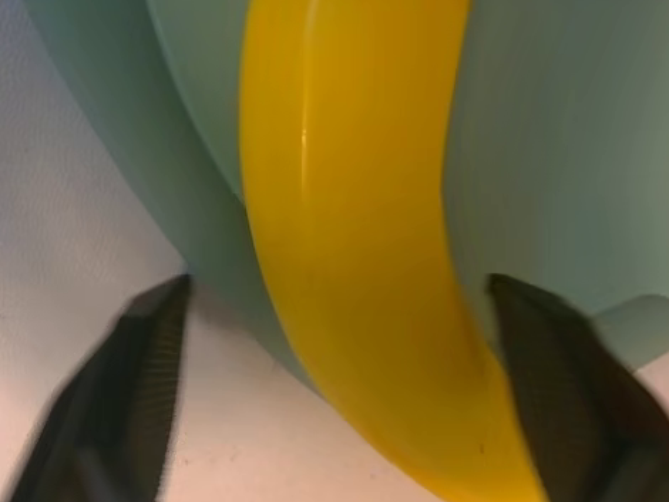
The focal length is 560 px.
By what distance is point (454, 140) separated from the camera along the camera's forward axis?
0.450ft

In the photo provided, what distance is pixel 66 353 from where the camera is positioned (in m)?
0.13

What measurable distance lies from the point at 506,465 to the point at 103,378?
0.09m

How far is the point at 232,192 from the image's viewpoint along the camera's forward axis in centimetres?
12.9

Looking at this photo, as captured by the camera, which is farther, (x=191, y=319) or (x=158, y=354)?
(x=191, y=319)

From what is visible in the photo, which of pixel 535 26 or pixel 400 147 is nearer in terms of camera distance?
pixel 400 147

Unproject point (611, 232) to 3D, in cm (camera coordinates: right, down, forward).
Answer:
(7.5, -0.5, 15.8)

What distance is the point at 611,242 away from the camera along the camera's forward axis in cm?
15.9

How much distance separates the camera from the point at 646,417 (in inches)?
3.13

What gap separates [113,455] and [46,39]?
8.2 cm

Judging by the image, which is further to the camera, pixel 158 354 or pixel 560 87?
pixel 560 87

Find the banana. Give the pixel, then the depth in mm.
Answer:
[359,205], 95 mm

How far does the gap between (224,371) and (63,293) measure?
0.148 ft

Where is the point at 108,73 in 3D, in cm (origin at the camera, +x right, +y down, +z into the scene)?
(-4.7, -3.7, 11.3)

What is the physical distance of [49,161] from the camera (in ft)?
0.38

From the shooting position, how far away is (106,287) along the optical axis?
130 millimetres

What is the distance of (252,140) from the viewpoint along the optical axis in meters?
0.10

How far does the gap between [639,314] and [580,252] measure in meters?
0.03
